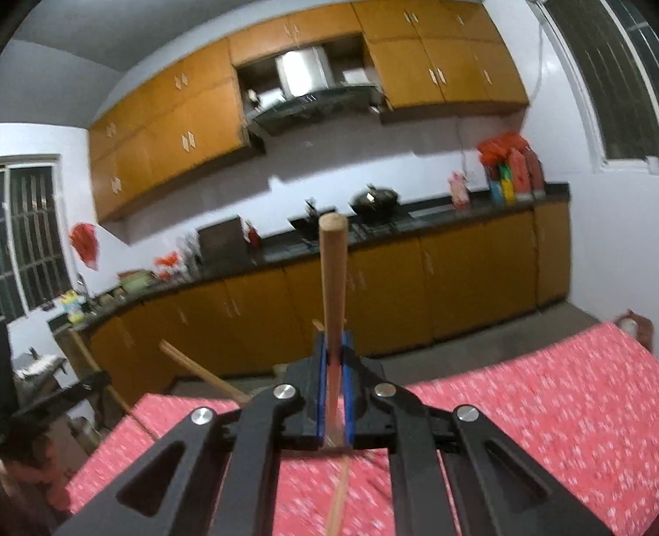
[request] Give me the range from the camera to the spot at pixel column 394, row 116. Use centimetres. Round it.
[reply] 159 cm.
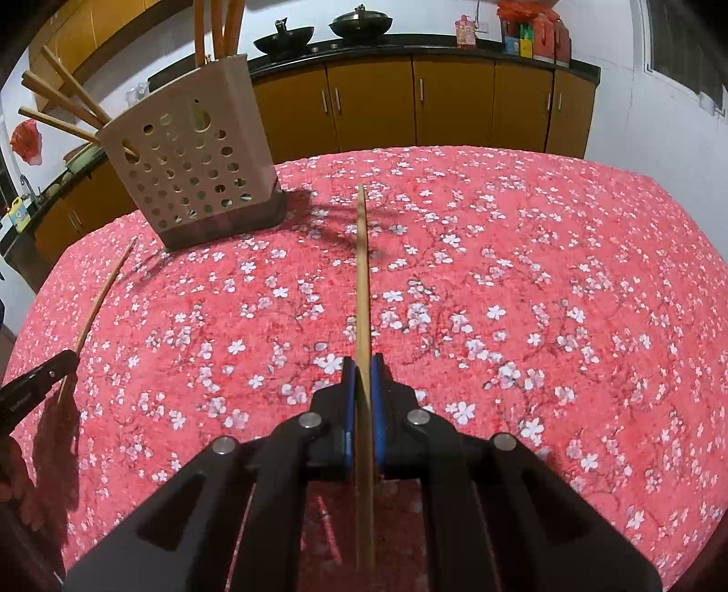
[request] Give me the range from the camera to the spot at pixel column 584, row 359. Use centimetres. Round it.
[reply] 11 cm.
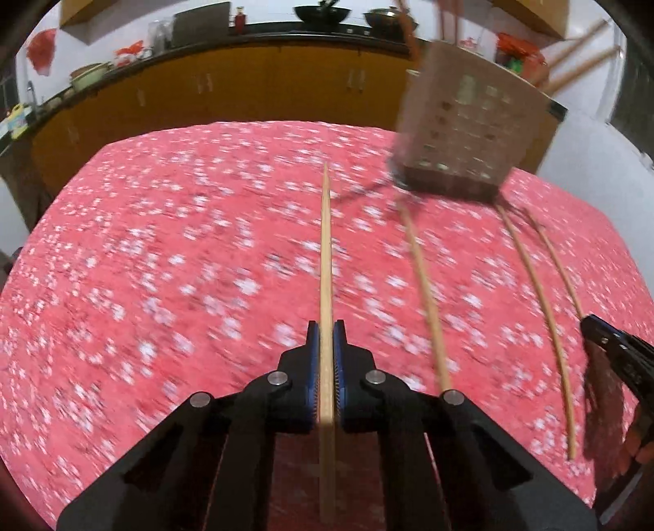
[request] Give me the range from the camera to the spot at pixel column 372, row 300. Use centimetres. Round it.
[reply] 15 cm.
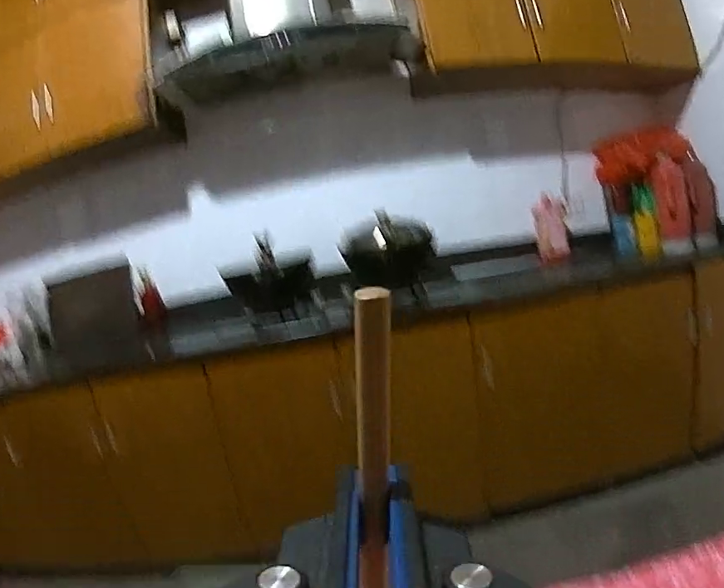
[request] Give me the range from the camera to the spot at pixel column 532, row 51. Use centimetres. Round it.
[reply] 155 cm.
